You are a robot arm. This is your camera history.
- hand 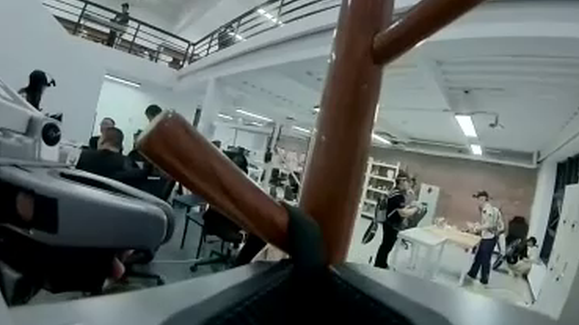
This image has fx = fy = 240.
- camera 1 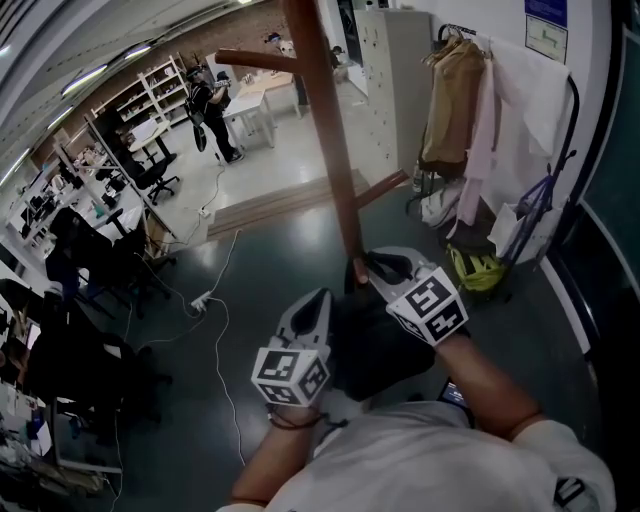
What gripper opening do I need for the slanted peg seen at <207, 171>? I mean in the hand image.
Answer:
0.7 inches
